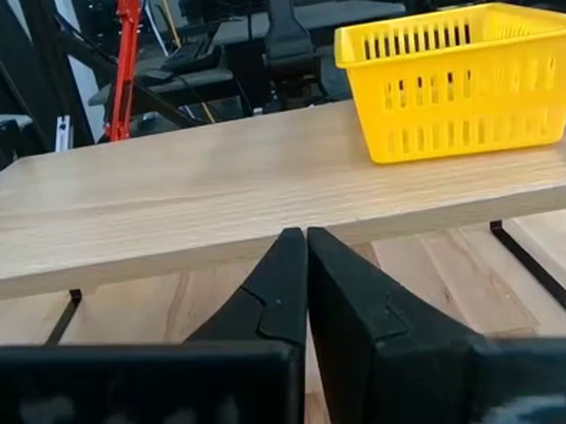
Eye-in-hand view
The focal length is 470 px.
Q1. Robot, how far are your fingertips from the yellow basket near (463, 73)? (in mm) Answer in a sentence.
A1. The separation between the fingertips and the yellow basket near (463, 73) measures 161 millimeters.

